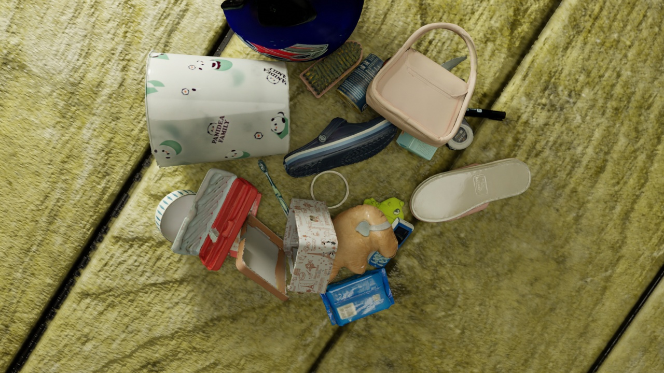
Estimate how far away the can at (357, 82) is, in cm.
101.5
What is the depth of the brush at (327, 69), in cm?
101.0
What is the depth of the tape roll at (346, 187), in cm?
106.2
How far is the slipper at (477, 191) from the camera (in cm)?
105.9
